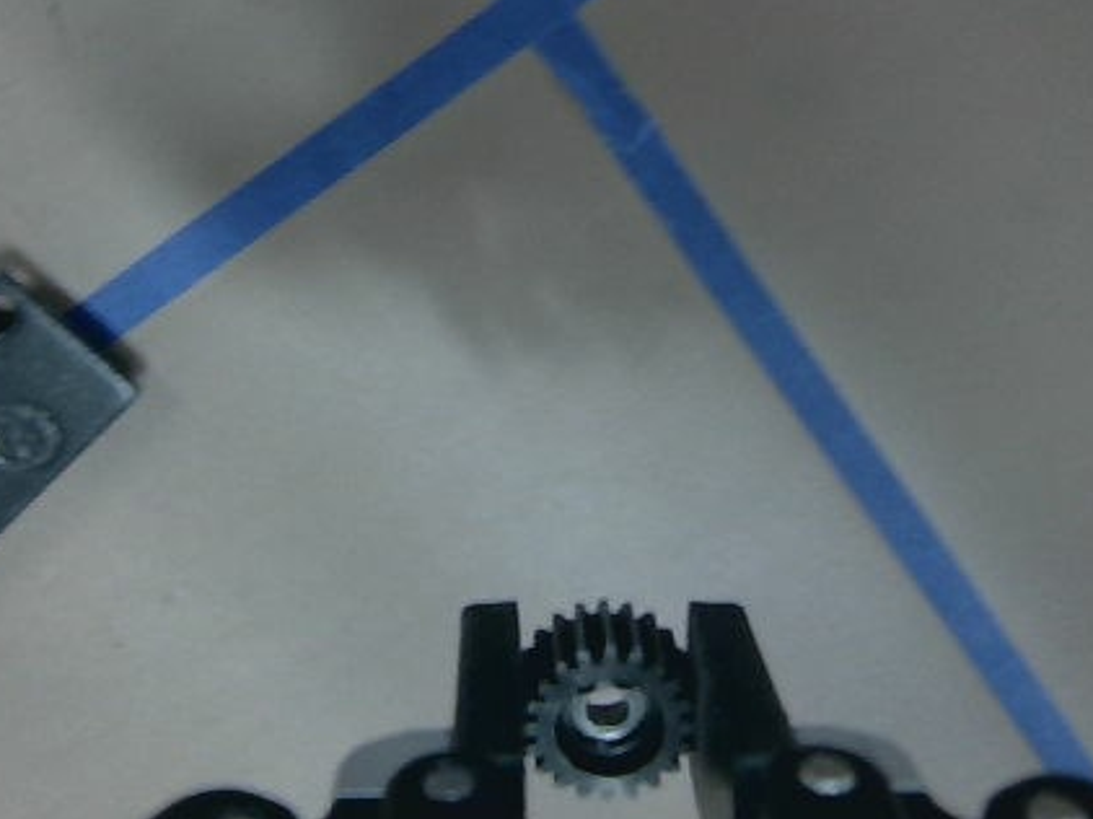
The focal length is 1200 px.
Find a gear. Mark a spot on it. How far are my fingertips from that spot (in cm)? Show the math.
Where the fingertips would meet: at (602, 678), depth ~ 16.0 cm
Gear: at (609, 716), depth ~ 14.4 cm
Ahead = object depth - fingertip depth = 14.4 - 16.0 = -1.6 cm
Right of the fingertips ~ 0.0 cm
Down from the fingertips ~ -0.1 cm
Distance = sqrt(ahead**2 + right**2 + down**2) = sqrt((-1.6)**2 + 0.0**2 + (-0.1)**2) = 1.6 cm
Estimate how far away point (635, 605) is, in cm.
25.2
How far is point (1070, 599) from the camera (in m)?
0.258
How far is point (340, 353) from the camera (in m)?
0.233
